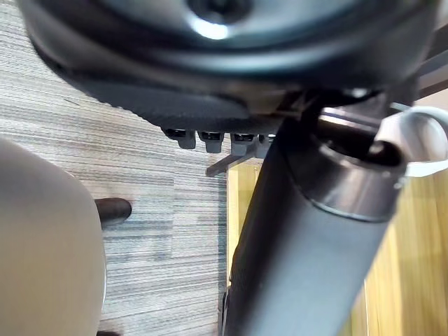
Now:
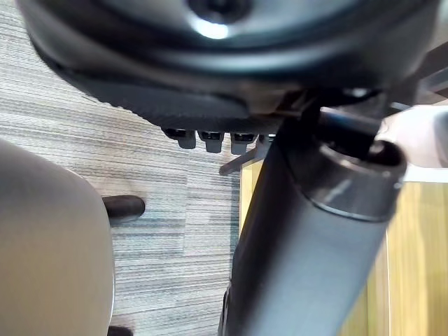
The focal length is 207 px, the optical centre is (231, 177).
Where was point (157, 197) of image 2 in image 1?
[143, 199]
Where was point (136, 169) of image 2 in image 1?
[121, 171]
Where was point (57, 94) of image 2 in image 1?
[38, 97]
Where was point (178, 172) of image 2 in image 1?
[165, 174]
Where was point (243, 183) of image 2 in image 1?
[230, 184]
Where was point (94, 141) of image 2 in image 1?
[77, 143]
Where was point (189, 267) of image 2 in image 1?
[178, 269]
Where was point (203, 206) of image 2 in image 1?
[190, 207]
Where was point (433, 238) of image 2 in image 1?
[402, 226]
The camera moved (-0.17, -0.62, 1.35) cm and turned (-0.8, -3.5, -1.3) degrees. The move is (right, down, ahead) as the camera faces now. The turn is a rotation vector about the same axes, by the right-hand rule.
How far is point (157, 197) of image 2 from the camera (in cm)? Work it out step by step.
Same point in image 1: (143, 199)
Lens distortion: small
Corrected for the turn = (143, 199) rotated by (0.8, 3.5, 1.3) degrees = (157, 194)
Shift in y = 194 − 197 = -3 px, too small to triangulate
Depth ≈ 53.7 cm
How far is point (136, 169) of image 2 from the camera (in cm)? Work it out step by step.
Same point in image 1: (121, 171)
Lens distortion: small
Corrected for the turn = (121, 171) rotated by (0.8, 3.5, 1.3) degrees = (137, 166)
Shift in y = 166 − 169 = -3 px, too small to triangulate
Depth ≈ 52.0 cm
